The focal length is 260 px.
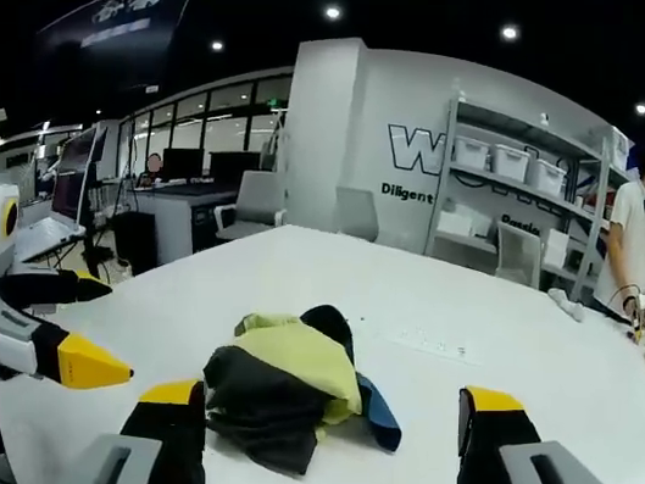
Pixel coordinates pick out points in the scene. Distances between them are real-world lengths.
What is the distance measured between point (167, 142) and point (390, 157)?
4.303 meters

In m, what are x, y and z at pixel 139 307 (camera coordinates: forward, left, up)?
(0.389, 0.351, -0.115)

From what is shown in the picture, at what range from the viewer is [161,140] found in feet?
13.992

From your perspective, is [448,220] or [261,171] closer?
[448,220]

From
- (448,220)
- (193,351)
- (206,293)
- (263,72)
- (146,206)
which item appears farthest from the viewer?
(263,72)

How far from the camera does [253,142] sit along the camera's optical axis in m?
3.502

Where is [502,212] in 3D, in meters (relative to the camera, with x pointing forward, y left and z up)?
(2.116, -1.795, 0.346)

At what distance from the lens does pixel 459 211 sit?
6.478 ft

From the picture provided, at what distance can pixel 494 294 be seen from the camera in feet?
2.189

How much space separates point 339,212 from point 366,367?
63.72 inches

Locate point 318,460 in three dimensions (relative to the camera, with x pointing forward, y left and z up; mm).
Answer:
(189, 4, -216)

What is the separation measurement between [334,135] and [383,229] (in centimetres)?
107.6

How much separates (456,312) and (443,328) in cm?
9.9

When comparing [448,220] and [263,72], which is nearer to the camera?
[448,220]

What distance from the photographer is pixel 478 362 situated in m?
0.357

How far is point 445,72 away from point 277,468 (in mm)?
3044

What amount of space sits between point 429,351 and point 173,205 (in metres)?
2.179

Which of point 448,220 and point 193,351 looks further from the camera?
point 448,220

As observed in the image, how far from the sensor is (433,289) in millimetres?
650

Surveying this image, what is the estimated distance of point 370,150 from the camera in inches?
99.35

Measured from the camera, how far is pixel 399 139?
2.395 m

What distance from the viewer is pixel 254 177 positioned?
2262mm

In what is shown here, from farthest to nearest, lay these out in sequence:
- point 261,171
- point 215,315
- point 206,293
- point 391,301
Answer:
point 261,171 > point 391,301 > point 206,293 > point 215,315
